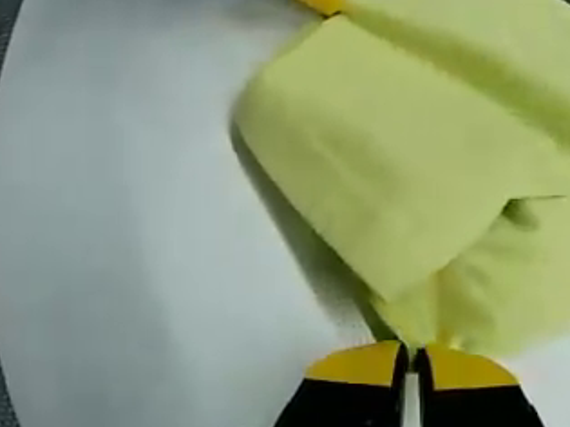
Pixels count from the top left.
Work out how far the garment at pixel (487, 142) is from the camera's viewpoint.
140 millimetres
Can you estimate how far the garment at pixel (487, 142) is from the point at (413, 96)?
37 millimetres
Which object lies further away from the lens, the point at (185, 322) or the point at (413, 96)?
the point at (413, 96)
